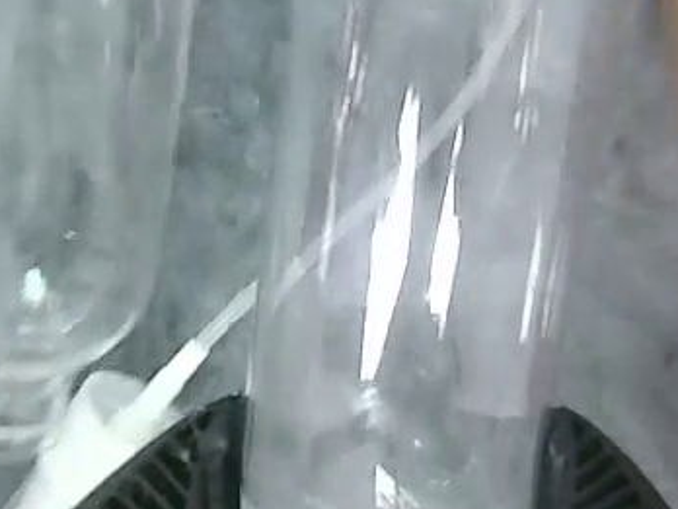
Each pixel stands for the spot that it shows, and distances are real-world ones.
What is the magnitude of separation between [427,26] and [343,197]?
0.028 metres

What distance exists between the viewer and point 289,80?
15.1 centimetres

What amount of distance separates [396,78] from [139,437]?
0.245 feet

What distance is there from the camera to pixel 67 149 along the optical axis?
156 millimetres

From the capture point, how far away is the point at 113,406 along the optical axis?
15.3 centimetres

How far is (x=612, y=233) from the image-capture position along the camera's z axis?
0.162 metres

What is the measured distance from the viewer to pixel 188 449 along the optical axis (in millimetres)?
117

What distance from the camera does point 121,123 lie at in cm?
15.5

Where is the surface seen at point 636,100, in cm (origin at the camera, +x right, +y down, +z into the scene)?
(5.3, -2.7, 15.6)

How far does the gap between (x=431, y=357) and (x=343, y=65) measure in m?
0.046

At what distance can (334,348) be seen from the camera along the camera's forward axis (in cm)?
13.5

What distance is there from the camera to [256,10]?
0.497 ft

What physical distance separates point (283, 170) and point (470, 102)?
0.118 ft

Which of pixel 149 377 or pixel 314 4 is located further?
pixel 149 377

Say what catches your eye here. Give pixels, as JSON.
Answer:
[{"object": "clear bottle", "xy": [429, 172]}]

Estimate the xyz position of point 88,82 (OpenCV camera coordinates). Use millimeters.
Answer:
(-43, -29, 153)

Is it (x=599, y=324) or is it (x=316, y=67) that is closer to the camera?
(x=316, y=67)
